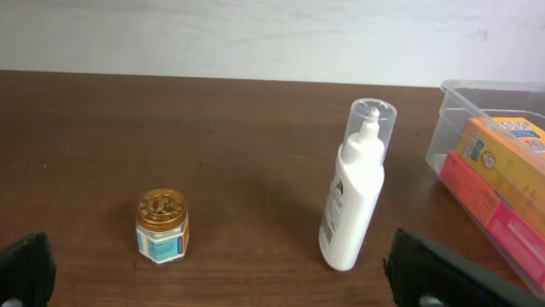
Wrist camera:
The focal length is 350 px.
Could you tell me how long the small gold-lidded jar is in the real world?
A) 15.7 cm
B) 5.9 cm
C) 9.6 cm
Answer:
B
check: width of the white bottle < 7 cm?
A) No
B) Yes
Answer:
B
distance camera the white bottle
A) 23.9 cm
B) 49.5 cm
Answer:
A
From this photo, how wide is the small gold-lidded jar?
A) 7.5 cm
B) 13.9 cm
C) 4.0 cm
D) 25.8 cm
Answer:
C
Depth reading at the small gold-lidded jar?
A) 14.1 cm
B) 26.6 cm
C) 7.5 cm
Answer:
B
